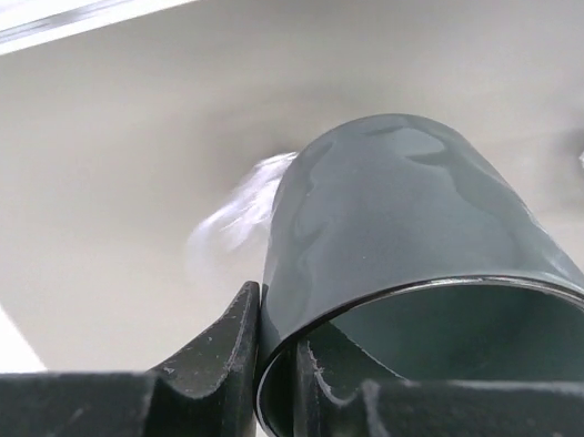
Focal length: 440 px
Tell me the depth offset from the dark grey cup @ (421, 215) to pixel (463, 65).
It's 15.7 centimetres farther away.
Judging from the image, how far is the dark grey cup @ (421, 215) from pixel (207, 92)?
About 23.7 centimetres, straight-line.
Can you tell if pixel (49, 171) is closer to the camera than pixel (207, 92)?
No
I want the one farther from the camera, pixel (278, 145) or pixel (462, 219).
I think pixel (278, 145).
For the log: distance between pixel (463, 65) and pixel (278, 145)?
~12.8 centimetres
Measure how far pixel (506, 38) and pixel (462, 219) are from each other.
Approximately 19.4 centimetres.
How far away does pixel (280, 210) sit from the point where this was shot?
I'd estimate 14.1 centimetres.
